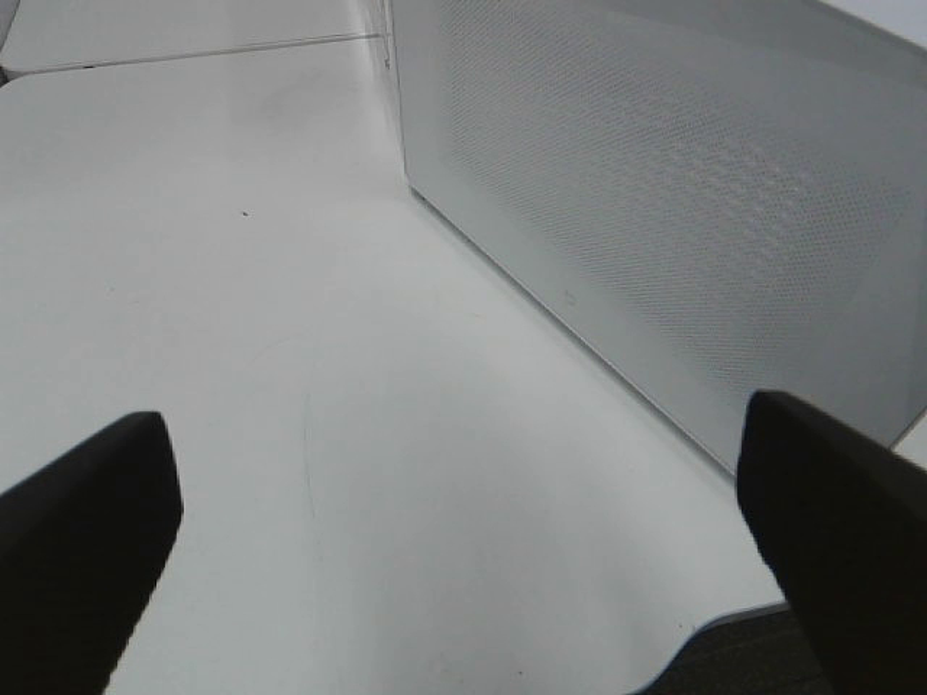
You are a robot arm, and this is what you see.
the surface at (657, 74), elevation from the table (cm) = 21.1
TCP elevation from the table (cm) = 25.8
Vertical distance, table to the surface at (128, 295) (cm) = 0.0
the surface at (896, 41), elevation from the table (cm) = 26.2
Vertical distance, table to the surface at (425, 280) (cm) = 0.0
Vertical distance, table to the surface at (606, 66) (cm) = 20.1
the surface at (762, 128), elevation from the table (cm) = 21.4
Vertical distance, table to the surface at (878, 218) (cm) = 20.6
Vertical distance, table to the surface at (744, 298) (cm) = 13.7
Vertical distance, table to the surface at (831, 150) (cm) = 22.0
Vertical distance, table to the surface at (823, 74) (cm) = 24.3
